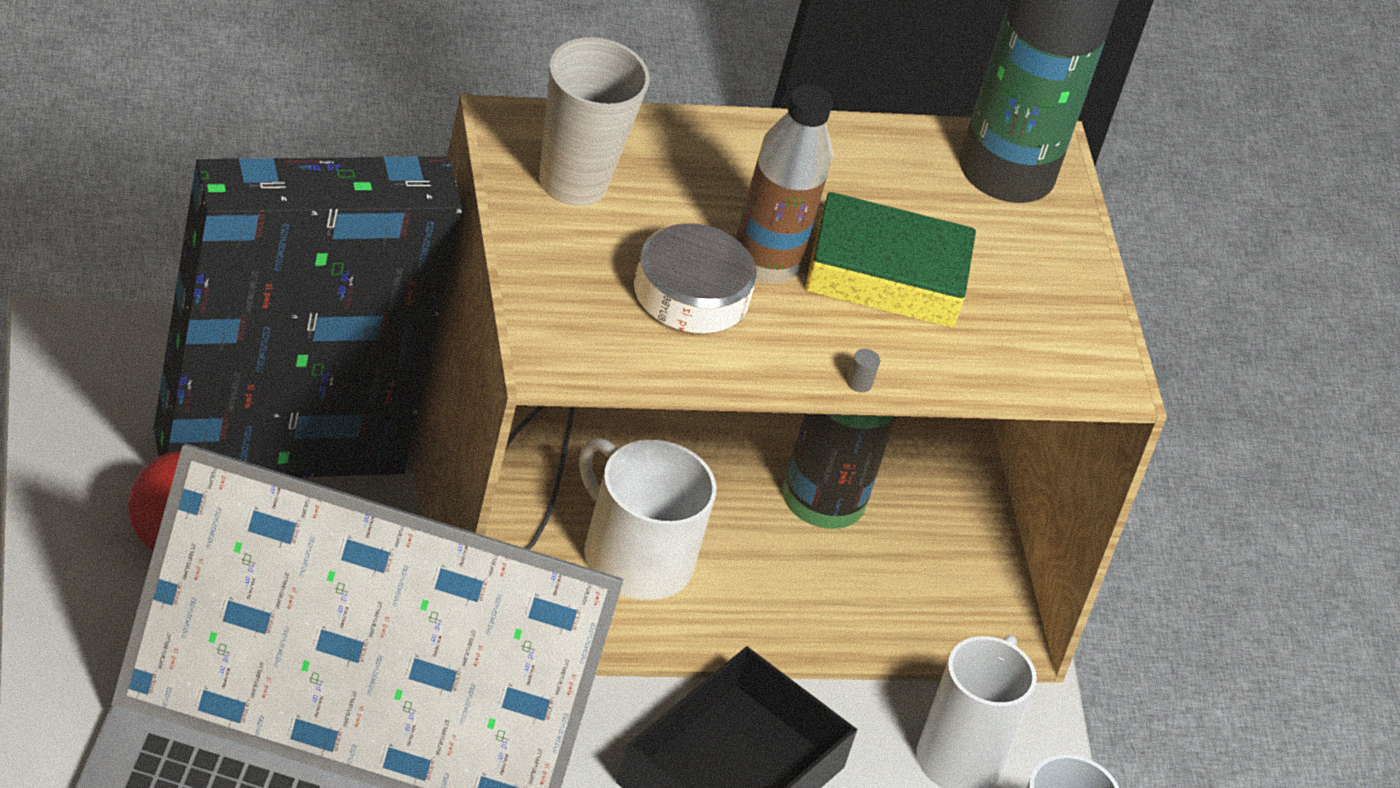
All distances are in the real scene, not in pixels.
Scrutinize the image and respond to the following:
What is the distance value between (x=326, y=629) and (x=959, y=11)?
155.5 cm

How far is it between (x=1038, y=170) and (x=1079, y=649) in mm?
1139

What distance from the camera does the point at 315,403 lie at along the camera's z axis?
11.245 ft

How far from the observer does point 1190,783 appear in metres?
4.35

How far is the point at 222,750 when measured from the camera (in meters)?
3.27

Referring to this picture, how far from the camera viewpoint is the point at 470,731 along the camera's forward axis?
128.39 inches

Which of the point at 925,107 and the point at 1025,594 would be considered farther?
the point at 925,107

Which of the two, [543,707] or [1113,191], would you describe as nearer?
[543,707]

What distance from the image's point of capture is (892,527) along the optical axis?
3564mm

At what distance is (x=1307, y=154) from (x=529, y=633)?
2.00 m

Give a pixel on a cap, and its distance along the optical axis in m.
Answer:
(863, 370), 3.222 m

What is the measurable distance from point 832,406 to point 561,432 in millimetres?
399

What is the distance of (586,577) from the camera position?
322.9 centimetres

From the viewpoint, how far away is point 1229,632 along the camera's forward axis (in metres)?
4.50

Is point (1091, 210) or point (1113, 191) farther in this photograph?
point (1113, 191)

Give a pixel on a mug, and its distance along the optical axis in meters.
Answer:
(647, 514), 3.513 meters

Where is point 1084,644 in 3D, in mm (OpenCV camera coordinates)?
(378, 246, 4448)

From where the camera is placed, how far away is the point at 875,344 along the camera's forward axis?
3275 mm

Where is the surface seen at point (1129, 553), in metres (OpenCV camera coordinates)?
(0.431, 0.160, 4.546)
